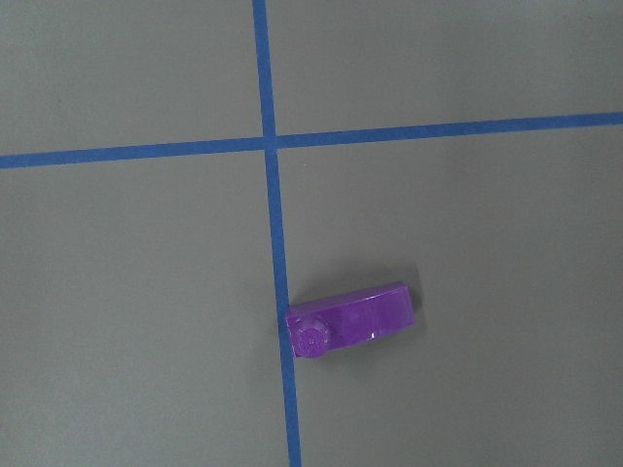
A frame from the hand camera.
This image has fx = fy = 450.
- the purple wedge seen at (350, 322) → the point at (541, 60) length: 25.0 centimetres
